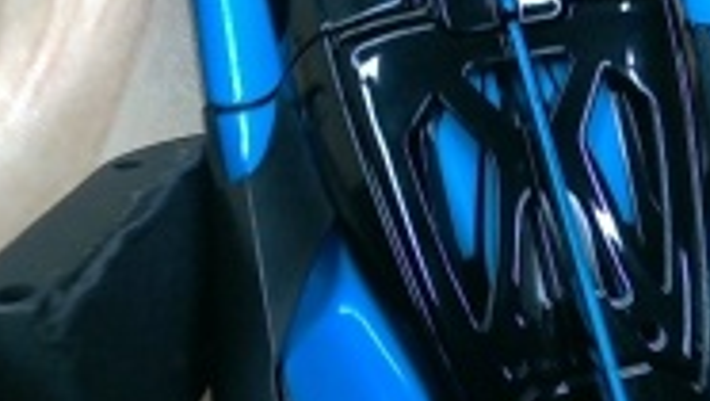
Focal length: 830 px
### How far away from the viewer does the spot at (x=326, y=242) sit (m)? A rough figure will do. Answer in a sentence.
The spot at (x=326, y=242) lies at roughly 0.08 m from the camera.

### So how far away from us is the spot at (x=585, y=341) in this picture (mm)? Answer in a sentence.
From the viewpoint of this photo, the spot at (x=585, y=341) is 73 mm away.

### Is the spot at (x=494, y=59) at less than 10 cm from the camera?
yes

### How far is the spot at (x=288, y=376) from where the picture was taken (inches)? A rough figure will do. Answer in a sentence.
The spot at (x=288, y=376) has a depth from the camera of 3 in.

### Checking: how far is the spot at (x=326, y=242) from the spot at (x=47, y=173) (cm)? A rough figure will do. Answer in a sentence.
The Euclidean distance from the spot at (x=326, y=242) to the spot at (x=47, y=173) measures 5 cm.

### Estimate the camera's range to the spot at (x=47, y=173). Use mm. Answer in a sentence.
The distance from the camera to the spot at (x=47, y=173) is 116 mm.

